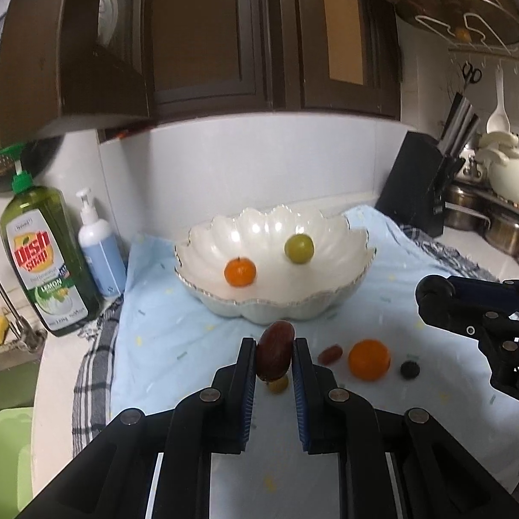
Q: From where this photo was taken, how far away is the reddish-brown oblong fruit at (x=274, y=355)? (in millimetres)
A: Approx. 113 mm
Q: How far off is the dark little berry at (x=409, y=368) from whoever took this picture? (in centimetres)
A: Approx. 23.9 cm
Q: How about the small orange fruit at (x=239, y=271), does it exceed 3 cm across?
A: Yes
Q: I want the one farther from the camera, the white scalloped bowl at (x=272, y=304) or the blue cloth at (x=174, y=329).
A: The blue cloth
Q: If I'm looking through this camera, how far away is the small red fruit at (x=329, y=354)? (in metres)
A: Approx. 0.269 m
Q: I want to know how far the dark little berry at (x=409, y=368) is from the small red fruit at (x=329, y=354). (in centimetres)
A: Approx. 9.1 cm
